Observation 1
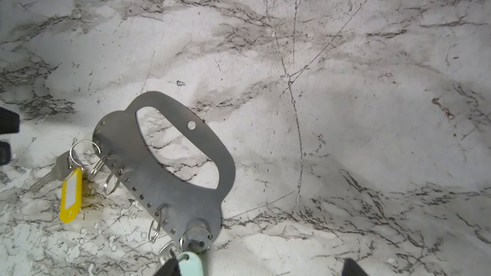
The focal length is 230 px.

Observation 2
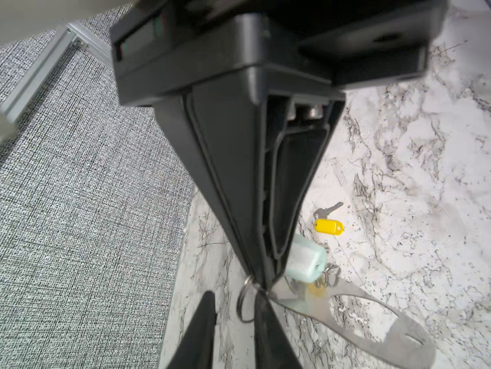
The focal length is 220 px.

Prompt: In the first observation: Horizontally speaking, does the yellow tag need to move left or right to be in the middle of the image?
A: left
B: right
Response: B

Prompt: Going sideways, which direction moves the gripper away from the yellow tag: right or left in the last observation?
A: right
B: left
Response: B

